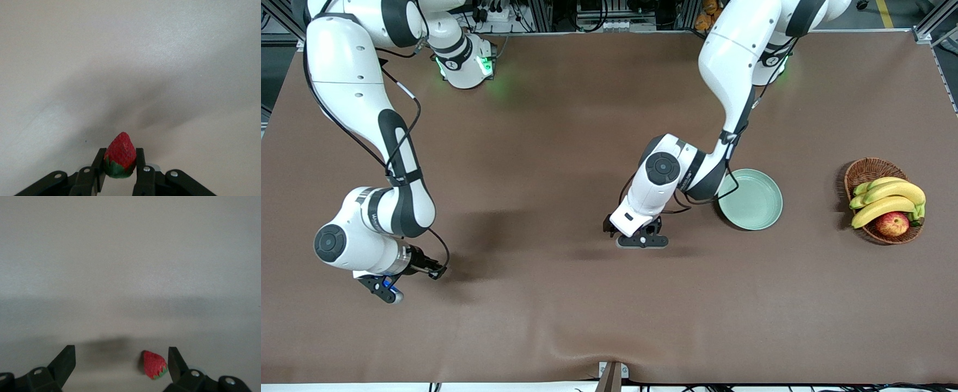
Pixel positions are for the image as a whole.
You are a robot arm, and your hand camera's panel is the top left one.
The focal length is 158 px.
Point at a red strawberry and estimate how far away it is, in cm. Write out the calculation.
Location: (120, 154)
Edge pixels: (120, 133), (120, 177)
Span in the image = 177 - 133 = 44 px
Actual span ≈ 4.0 cm
Distance = focal length × actual span / span in the image = 158 × 4.0 / 44 = 14.4 cm
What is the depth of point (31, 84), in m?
0.207
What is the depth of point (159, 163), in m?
0.215
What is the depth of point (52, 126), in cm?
21.6
